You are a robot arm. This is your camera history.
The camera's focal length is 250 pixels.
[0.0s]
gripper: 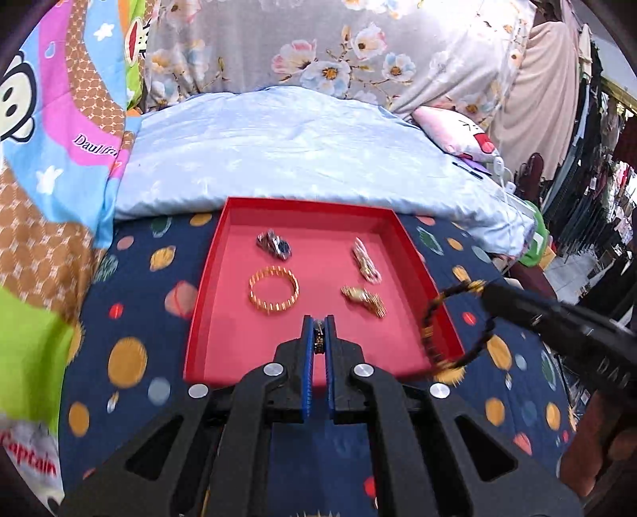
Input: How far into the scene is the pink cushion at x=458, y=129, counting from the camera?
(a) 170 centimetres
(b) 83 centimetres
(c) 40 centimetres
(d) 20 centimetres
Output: (b) 83 centimetres
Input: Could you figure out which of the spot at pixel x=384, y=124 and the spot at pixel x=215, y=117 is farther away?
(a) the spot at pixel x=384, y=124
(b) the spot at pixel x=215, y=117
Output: (a) the spot at pixel x=384, y=124
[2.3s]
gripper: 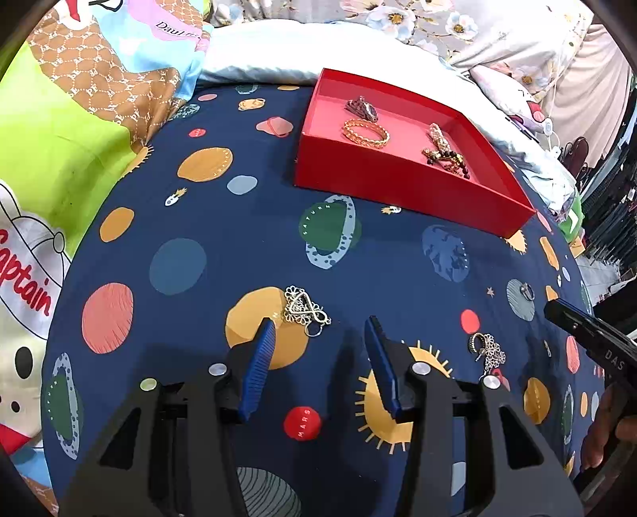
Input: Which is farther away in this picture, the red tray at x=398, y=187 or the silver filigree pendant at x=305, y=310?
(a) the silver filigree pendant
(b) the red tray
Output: (b) the red tray
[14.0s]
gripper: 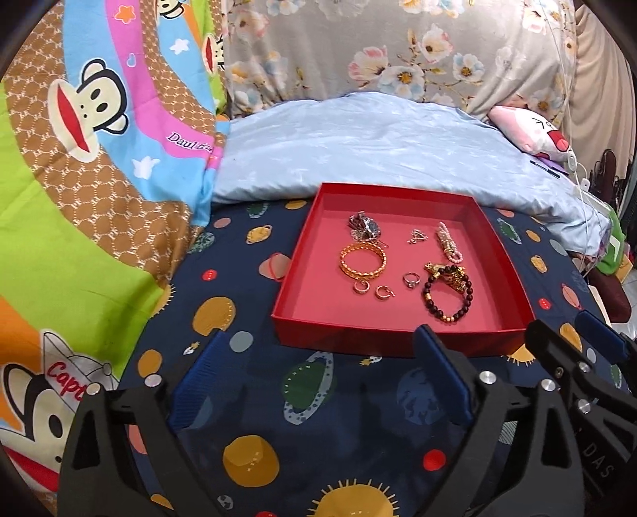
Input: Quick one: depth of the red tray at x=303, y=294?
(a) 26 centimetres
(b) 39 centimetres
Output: (a) 26 centimetres
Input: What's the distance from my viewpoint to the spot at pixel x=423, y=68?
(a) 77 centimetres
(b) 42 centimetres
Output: (a) 77 centimetres
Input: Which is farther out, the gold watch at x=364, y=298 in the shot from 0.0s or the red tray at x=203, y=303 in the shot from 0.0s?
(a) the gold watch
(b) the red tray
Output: (a) the gold watch
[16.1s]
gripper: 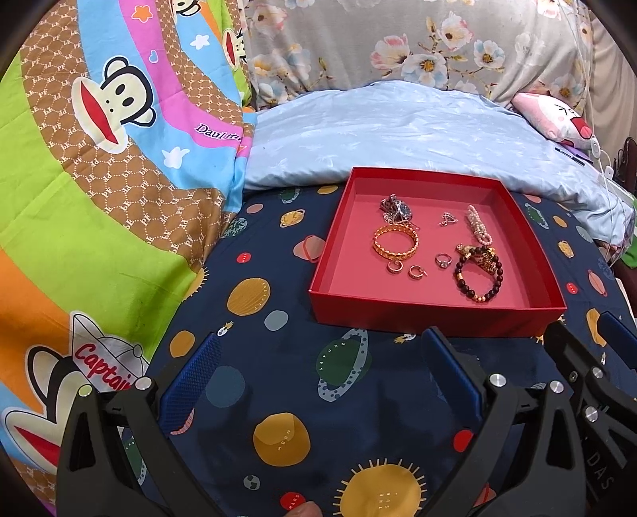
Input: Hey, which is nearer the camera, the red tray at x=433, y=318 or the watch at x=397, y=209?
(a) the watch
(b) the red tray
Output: (b) the red tray
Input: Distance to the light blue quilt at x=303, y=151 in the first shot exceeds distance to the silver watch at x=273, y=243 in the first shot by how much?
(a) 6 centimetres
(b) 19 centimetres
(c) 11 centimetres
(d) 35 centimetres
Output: (b) 19 centimetres
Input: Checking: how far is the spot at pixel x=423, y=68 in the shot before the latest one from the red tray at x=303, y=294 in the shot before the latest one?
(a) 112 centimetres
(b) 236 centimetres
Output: (a) 112 centimetres
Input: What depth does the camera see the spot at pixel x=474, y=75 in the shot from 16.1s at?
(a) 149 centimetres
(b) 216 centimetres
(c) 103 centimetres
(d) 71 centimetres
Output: (d) 71 centimetres
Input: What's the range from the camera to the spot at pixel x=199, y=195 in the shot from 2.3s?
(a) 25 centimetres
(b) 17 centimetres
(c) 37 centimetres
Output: (b) 17 centimetres
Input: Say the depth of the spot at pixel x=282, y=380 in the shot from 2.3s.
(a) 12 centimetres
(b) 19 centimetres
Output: (a) 12 centimetres
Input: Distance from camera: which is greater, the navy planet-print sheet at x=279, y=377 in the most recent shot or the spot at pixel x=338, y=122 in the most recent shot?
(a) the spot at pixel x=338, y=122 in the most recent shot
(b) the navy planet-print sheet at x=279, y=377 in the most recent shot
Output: (a) the spot at pixel x=338, y=122 in the most recent shot
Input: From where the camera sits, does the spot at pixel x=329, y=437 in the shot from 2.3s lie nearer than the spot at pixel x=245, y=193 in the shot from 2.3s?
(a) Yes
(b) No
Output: (a) Yes
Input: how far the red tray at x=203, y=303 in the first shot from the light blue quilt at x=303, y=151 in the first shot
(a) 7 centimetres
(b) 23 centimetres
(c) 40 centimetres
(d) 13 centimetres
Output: (c) 40 centimetres
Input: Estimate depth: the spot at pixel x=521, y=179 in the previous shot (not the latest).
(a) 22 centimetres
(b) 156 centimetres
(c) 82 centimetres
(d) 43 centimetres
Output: (d) 43 centimetres
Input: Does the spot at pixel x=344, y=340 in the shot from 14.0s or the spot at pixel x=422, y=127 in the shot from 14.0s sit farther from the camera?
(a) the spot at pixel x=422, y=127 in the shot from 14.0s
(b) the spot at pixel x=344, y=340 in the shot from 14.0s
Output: (a) the spot at pixel x=422, y=127 in the shot from 14.0s
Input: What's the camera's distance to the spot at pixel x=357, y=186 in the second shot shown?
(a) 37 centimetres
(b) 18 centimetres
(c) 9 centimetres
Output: (b) 18 centimetres
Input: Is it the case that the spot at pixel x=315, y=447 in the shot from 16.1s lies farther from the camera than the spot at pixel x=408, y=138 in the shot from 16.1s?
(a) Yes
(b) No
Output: (b) No
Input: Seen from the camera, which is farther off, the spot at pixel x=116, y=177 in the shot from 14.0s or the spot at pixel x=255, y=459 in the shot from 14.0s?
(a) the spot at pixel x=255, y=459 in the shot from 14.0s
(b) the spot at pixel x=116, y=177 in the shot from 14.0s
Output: (b) the spot at pixel x=116, y=177 in the shot from 14.0s
